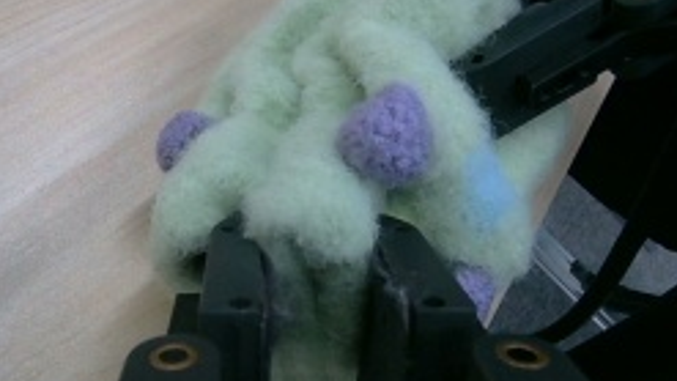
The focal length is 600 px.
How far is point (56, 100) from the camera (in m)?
0.147
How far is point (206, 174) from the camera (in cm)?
9.3
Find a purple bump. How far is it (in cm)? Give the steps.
Pixel: (385, 132)
Endpoints: (365, 103), (414, 179)
Span in the image = sqrt((414 - 365)^2 + (179 - 103)^2) = 90 px
Actual span ≈ 1.4 cm
Distance = focal length * actual span / span in the image = 600 * 1.4 / 90 = 9.3 cm
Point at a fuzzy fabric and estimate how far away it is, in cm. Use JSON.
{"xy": [338, 132], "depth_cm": 9.2}
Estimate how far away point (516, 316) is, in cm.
124.9
